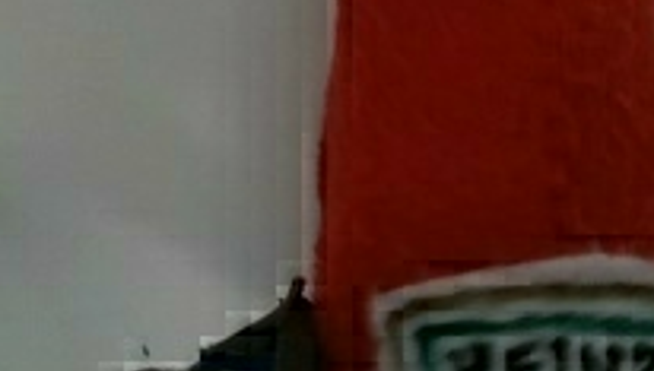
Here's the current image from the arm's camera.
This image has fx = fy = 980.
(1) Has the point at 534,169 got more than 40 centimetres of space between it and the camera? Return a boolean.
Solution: false
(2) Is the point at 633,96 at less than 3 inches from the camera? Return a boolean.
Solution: false
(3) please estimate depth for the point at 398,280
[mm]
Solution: about 148 millimetres
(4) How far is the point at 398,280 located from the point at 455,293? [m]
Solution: about 0.009 metres
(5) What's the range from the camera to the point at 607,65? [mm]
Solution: about 154 millimetres
